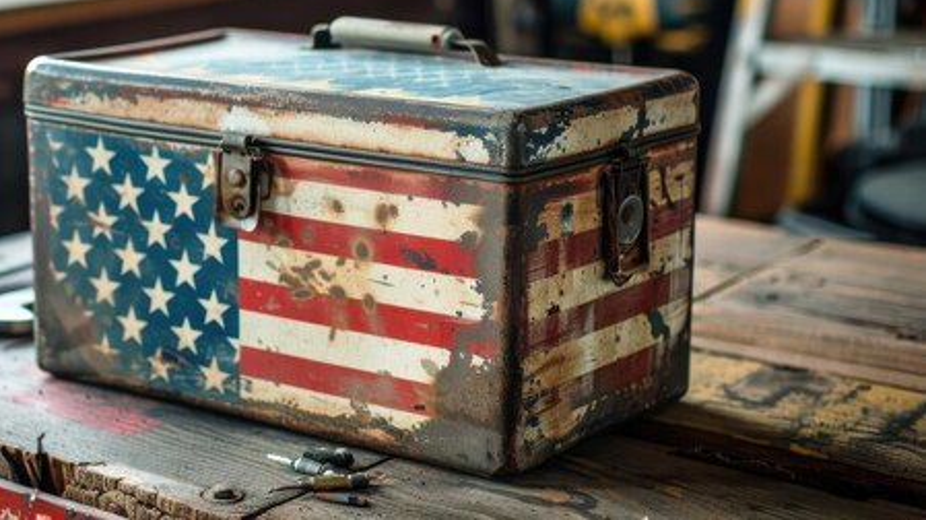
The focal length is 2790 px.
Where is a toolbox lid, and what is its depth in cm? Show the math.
Position in the image: (372, 98)
Edge pixels: (31, 79), (693, 116)
Apparent size = √((693 − 31)² + (116 − 79)²) = 663 px
True size ≈ 43.8 cm
Depth = focal length × true size ÷ apparent size = 2790 × 43.8 ÷ 663 = 184.3 cm
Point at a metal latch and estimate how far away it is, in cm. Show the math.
Position in the image: (625, 217)
Edge pixels: (621, 283), (627, 155)
Apparent size = √((627 − 621)² + (283 − 155)²) = 128 px
True size ≈ 8.4 cm
Depth = focal length × true size ÷ apparent size = 2790 × 8.4 ÷ 128 = 183.1 cm
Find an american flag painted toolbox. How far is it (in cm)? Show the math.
Position in the image: (366, 236)
Edge pixels: (31, 192), (687, 273)
Apparent size = √((687 − 31)² + (273 − 192)²) = 661 px
True size ≈ 43.5 cm
Depth = focal length × true size ÷ apparent size = 2790 × 43.5 ÷ 661 = 183.6 cm
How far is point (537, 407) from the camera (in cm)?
178.1
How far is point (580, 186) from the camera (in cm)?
178.4
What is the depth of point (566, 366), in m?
1.800
